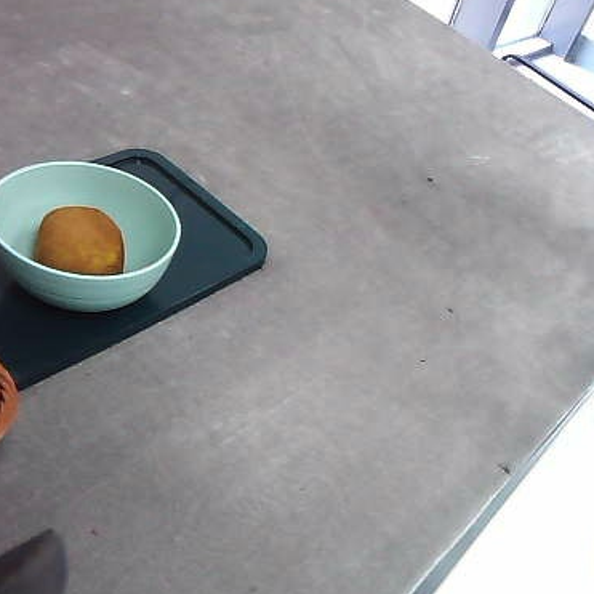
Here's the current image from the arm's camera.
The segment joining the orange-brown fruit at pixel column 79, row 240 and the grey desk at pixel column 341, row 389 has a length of 0.204 m.
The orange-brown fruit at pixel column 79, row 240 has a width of 0.054 m.
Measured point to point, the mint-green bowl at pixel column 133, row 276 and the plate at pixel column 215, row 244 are 0.132 m apart.
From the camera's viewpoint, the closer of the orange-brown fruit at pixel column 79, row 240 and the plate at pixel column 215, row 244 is the orange-brown fruit.
